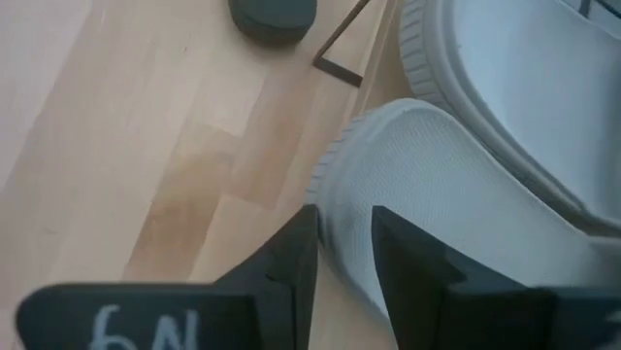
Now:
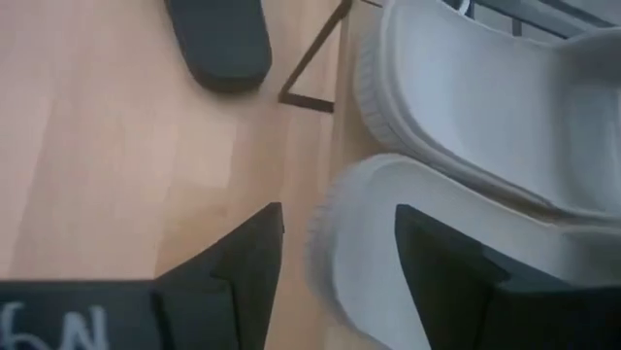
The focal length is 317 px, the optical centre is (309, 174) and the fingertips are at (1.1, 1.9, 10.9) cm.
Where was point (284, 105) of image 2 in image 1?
[316, 69]
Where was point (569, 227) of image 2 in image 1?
[598, 237]
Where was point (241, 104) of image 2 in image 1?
[274, 61]
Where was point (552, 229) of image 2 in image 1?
[580, 236]
